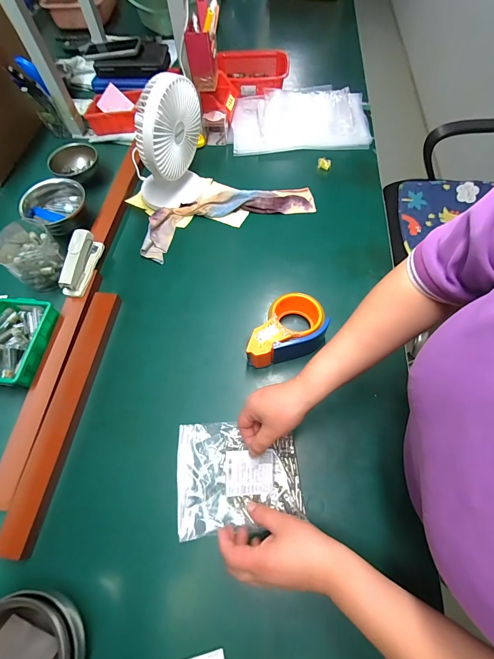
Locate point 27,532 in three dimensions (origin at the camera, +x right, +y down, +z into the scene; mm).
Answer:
(-290, 269, 409)

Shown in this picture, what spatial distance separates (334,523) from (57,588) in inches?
14.66

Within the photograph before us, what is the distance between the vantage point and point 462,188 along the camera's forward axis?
41.82 inches

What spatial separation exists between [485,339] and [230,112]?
2.722 feet

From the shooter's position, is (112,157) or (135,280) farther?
(112,157)

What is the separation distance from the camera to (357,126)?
746 mm

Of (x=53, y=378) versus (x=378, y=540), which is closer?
(x=378, y=540)

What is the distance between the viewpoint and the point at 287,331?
476mm

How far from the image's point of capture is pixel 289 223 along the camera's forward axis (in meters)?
0.659

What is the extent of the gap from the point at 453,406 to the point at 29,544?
0.533 metres

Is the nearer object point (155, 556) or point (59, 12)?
point (155, 556)

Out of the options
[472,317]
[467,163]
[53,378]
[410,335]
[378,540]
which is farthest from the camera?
[467,163]

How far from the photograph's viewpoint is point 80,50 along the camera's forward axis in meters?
1.045

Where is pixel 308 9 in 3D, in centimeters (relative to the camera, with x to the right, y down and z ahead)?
(24.4, -127.9, 123.5)

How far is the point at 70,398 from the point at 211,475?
0.272 m

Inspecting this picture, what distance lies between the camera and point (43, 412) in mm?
497

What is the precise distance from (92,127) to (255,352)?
0.767 metres

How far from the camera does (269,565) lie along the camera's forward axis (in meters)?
0.308

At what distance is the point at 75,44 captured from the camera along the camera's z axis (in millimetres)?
1056

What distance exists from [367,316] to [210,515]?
32.8cm

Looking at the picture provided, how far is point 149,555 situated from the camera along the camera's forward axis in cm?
46.4

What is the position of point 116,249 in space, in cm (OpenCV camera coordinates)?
(-26.9, -16.6, 63.9)

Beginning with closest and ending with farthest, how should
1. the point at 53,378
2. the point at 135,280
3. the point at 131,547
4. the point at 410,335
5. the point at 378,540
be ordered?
the point at 410,335, the point at 378,540, the point at 131,547, the point at 53,378, the point at 135,280
